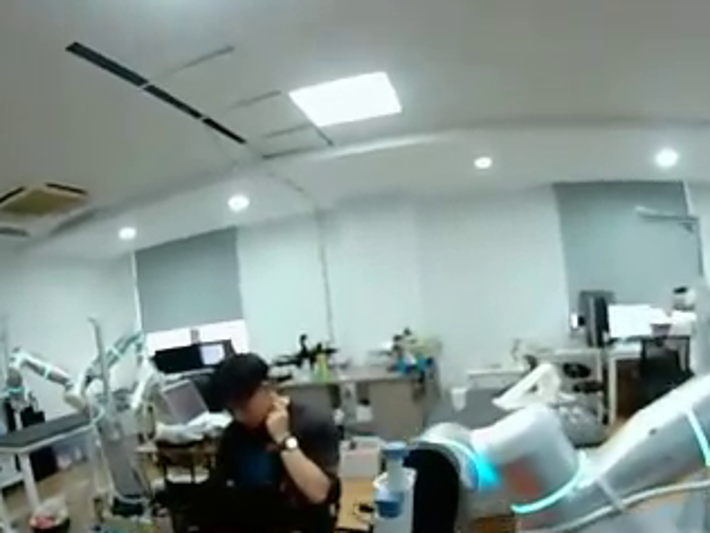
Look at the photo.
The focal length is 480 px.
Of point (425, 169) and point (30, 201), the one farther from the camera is point (425, 169).
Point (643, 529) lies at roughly 1.74 m from the camera.
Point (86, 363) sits 5.00 m from the camera.
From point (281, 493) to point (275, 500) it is 0.04 m.
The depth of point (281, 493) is 1.44 m.
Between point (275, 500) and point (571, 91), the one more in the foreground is point (275, 500).
